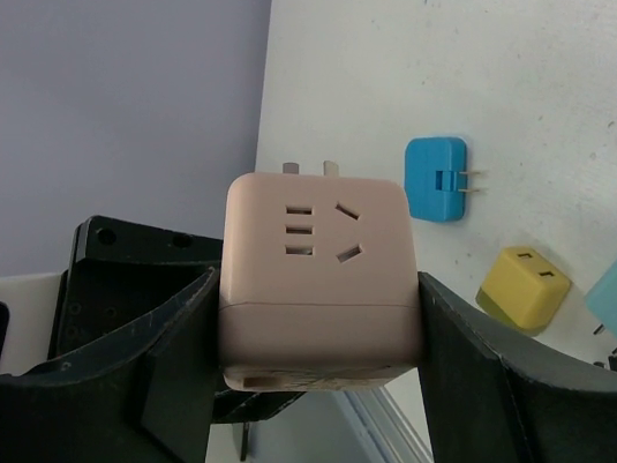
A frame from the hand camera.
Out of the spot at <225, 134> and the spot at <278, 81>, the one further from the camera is the spot at <225, 134>.
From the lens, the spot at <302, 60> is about 22.4 inches away.
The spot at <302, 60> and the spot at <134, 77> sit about 10.3 inches from each other.
